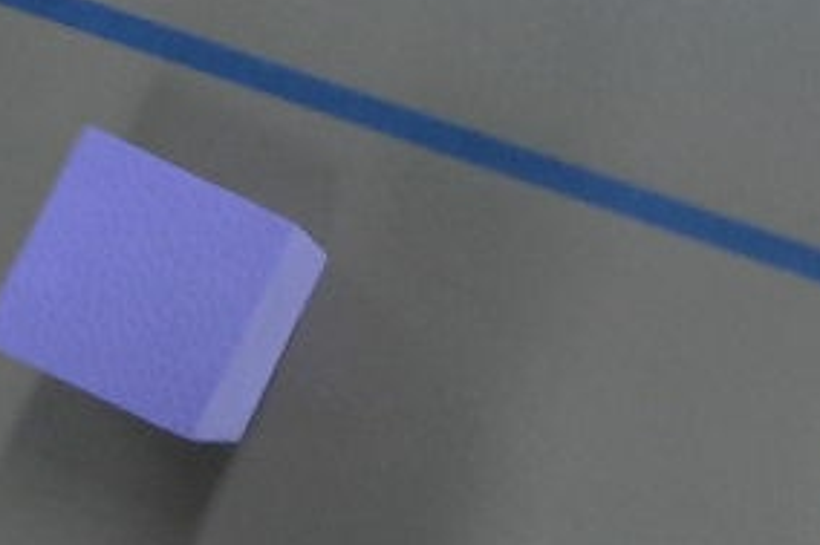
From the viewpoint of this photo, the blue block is 13.2 in away.
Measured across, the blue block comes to 2.9 in.
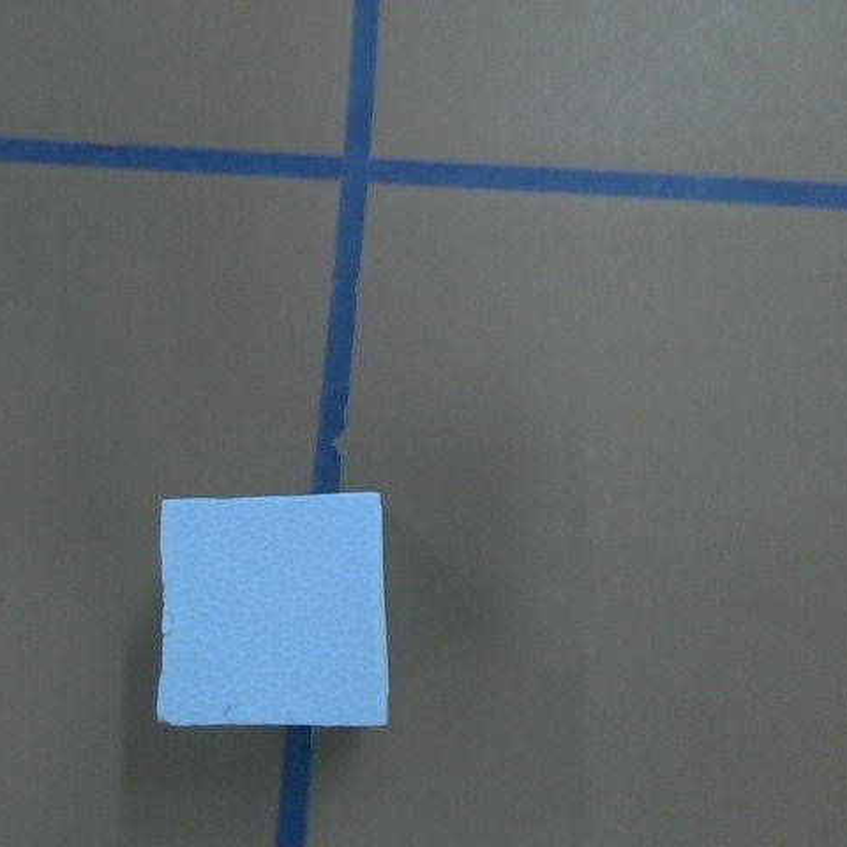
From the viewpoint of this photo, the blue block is 9.1 in away.
